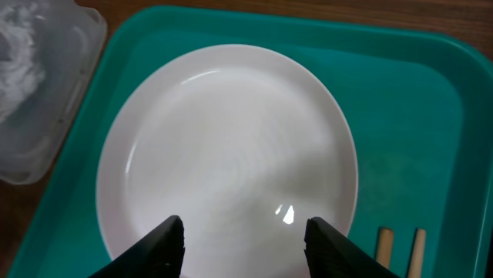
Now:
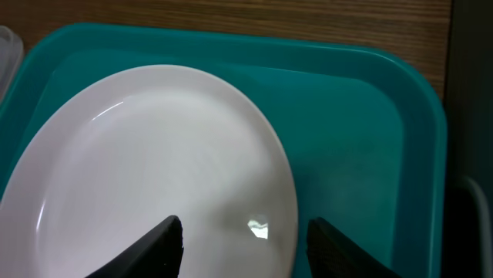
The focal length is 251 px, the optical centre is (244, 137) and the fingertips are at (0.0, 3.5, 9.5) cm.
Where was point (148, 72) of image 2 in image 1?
[223, 50]
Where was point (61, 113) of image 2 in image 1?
[146, 85]
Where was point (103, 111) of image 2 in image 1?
[181, 85]
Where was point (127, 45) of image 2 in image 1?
[201, 25]
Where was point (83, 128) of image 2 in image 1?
[163, 99]
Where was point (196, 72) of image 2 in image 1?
[267, 52]
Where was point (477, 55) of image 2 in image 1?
out of view
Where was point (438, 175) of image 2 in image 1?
out of view
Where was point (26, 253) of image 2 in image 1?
[119, 195]
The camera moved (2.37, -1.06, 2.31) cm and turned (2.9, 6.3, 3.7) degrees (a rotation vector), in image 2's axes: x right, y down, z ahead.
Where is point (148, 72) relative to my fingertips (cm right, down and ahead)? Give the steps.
In image 1: (223, 50)
Lens distortion: small
Corrected for the turn = (223, 50) rotated by (-2.9, -6.3, -3.7) degrees = (190, 65)
Parallax in x = 190 - 148 = 42 px
Pixels from centre = 190 - 244 = -54 px
Depth = (focal length × move right - pixels from centre × move ahead) / parallax = (251 × 2.37 - (-54) × 2.31) / 42 = (594.87 - (-124.74)) / 42 = 719.61 / 42 = 17.1 cm
Right of the camera = (x - centre x) × depth / focal length = (148 - 244) × 17.1 / 251 = -6.5 cm
Down from the camera = (y - centre y) × depth / focal length = (72 - 137) × 17.1 / 251 = -4.4 cm
Offset = (right, down, depth) - fingertips = (-6.5, -4.4, 17.1) - (0.0, 3.5, 9.5) = (-6.5, -7.9, 7.6) cm
If I closed now, would that point be between the fingertips? no
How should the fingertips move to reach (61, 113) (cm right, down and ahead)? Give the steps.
In image 1: (146, 85)
Lens distortion: small
Corrected for the turn = (146, 85) rotated by (-2.9, -6.3, -3.7) degrees = (111, 103)
Parallax in x = 111 - 61 = 50 px
Pixels from centre = 111 - 244 = -133 px
Depth = (focal length × move right - pixels from centre × move ahead) / parallax = (251 × 2.37 - (-133) × 2.31) / 50 = (594.87 - (-307.23)) / 50 = 902.1 / 50 = 18.0 cm
Right of the camera ≈ -13.3 cm
Down from the camera ≈ -1.7 cm
Offset = (right, down, depth) - fingertips = (-13.3, -1.7, 18.0) - (0.0, 3.5, 9.5) = (-13.3, -5.2, 8.5) cm
If I closed now, would that point be between the fingertips? no
